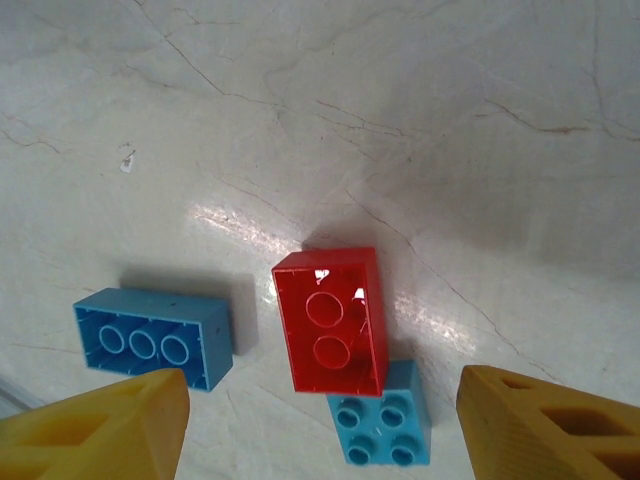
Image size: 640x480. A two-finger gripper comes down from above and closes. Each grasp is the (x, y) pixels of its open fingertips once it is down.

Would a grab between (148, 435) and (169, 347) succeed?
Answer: No

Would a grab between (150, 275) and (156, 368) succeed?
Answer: Yes

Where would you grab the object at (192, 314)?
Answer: [[158, 269], [175, 376]]

